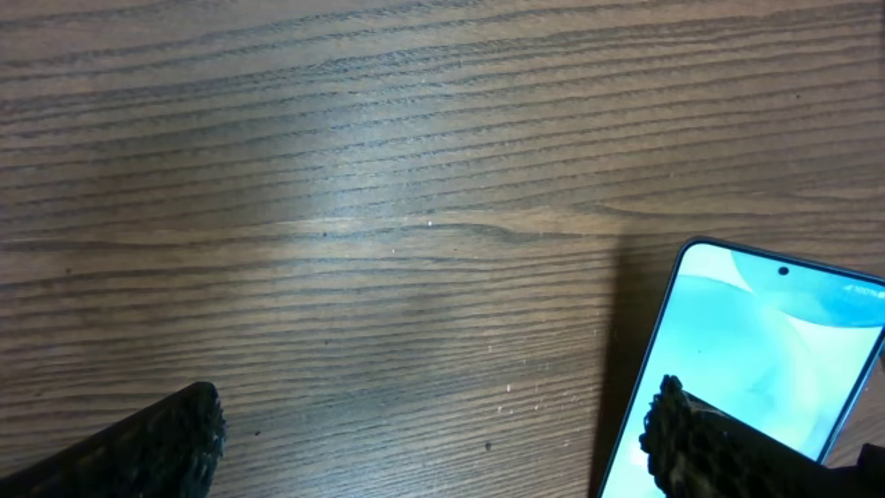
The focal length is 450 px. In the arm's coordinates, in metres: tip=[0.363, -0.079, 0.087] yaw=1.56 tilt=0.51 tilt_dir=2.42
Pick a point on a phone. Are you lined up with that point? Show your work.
Phone: pixel (769, 334)
Spot straight below the gripper: (361, 314)
Offset right in the picture ~ 0.162 m
Offset up in the picture ~ -0.008 m
Picture right, in the arm's axes = (cos(yaw), sin(yaw)) = (cos(1.56), sin(1.56)) = (0.011, 1.000)
Picture up, in the arm's axes = (-sin(yaw), cos(yaw)) = (-1.000, 0.011)
Move = offset right * picture right + offset up * picture up = 0.162 * (0.011, 1.000) + (-0.008) * (-1.000, 0.011) = (0.010, 0.162) m
New position = tip + move = (0.363, -0.079) + (0.010, 0.162) = (0.373, 0.083) m
Length of the move = sqrt(0.010**2 + 0.162**2) = 0.162 m
Lined up (within 0.02 m)? 0.162 >= 0.02, so no
